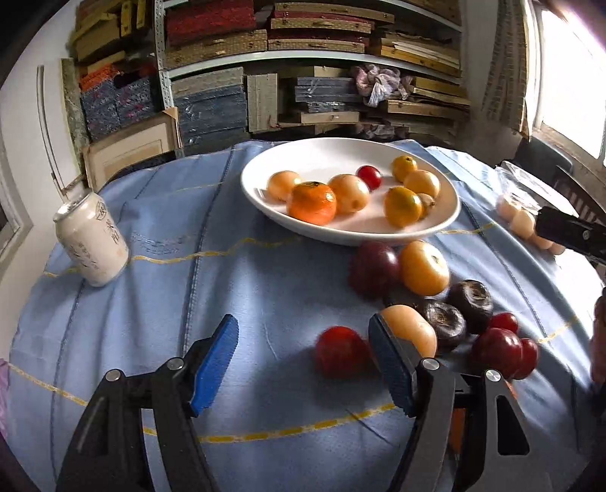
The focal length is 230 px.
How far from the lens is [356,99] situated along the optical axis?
1.10m

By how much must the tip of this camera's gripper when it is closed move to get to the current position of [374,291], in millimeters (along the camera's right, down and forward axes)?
(49, -11, 27)

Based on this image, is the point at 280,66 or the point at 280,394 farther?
the point at 280,66

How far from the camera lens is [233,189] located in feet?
0.96

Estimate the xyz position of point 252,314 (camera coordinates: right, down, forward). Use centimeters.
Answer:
(-3.7, 4.0, 16.0)

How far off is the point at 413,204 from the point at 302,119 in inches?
46.77

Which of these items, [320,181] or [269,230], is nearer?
[269,230]

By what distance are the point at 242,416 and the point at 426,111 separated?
62.72 inches

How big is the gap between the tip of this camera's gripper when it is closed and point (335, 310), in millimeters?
39

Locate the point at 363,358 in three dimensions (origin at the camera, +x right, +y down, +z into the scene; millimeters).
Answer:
(34, 57, 122)

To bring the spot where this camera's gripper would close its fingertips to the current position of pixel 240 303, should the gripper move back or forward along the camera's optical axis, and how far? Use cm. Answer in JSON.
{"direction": "forward", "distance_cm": 3.6}

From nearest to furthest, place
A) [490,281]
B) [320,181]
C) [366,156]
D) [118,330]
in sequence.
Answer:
[118,330] → [490,281] → [320,181] → [366,156]

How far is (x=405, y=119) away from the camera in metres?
1.14

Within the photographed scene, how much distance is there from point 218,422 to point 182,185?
0.34m

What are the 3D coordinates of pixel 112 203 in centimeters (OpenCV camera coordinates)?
(-33.9, -9.6, 30.1)

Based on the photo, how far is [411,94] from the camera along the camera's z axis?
3.376 ft

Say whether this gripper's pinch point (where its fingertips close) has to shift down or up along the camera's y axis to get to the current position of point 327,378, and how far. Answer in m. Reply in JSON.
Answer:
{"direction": "down", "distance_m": 0.038}

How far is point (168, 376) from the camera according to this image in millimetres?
64

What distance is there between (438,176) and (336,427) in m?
0.30

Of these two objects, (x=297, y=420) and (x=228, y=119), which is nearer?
(x=297, y=420)

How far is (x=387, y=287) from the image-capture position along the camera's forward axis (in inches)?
6.10

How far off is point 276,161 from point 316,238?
0.546ft

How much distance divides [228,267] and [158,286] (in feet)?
0.23

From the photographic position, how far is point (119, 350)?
0.429ft

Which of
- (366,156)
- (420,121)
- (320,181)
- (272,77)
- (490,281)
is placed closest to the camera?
(490,281)

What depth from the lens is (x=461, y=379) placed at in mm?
66

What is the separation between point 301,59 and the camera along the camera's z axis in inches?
37.67
